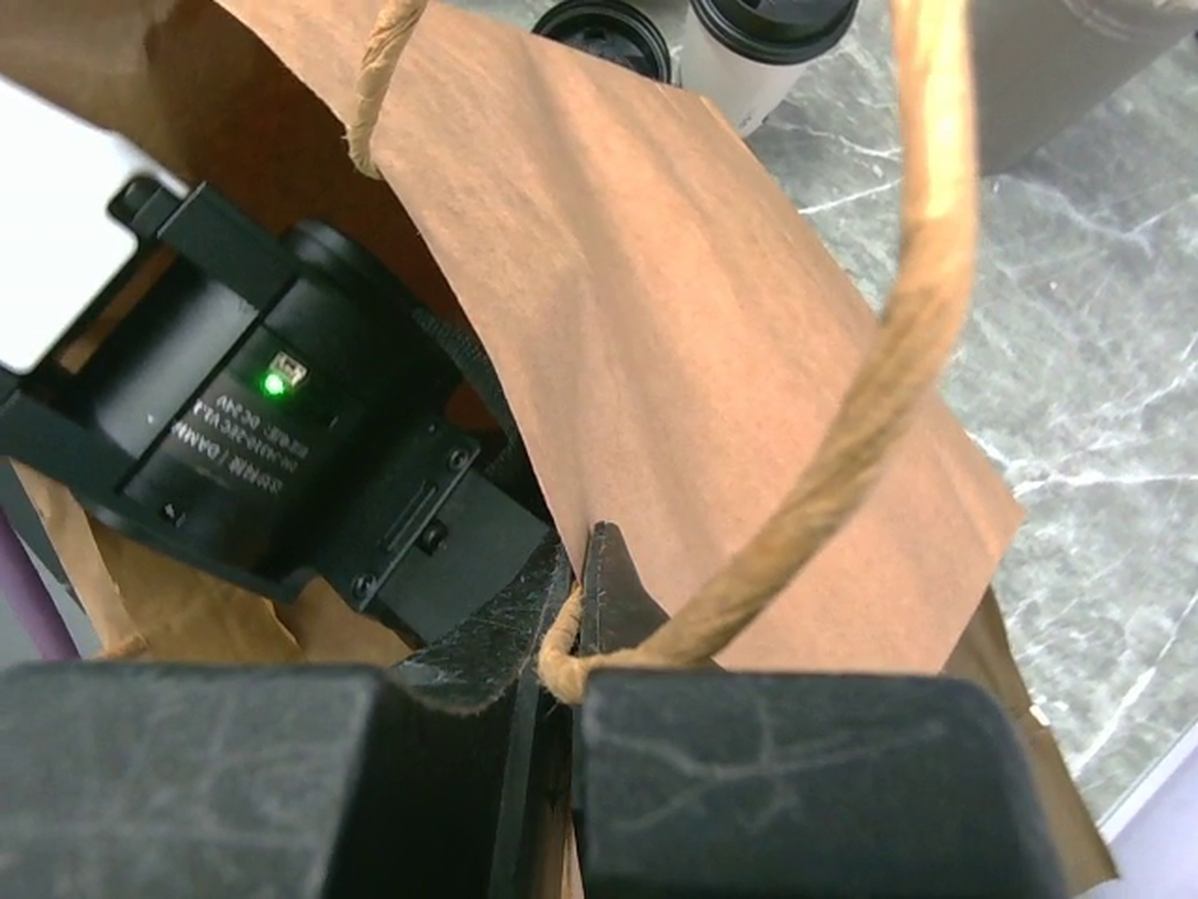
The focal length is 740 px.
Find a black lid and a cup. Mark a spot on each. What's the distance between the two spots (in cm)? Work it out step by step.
Black lid: at (783, 32), depth ~ 35.9 cm
Cup: at (745, 47), depth ~ 36.8 cm
Offset across the image ~ 1.7 cm
Depth offset = 36.8 - 35.9 = 0.9 cm
Distance = sqrt(offset across the image**2 + depth offset**2) = sqrt(1.7**2 + 0.9**2) = 1.9 cm
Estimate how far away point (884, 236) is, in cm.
48.0
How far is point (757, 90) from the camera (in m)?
0.405
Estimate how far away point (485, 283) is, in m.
0.146
